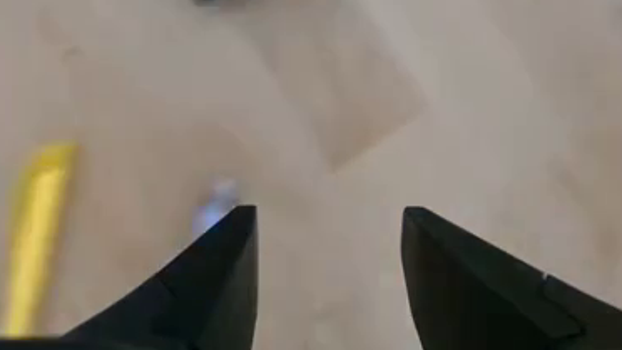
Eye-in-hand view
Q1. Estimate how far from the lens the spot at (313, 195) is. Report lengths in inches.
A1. 8.9

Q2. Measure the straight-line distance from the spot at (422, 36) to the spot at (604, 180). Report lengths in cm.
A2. 10.5

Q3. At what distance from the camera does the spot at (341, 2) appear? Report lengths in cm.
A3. 22.0

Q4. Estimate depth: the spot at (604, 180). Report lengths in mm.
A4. 247

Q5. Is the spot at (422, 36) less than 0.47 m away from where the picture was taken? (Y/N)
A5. Y

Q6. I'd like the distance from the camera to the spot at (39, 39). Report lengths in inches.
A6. 7.9

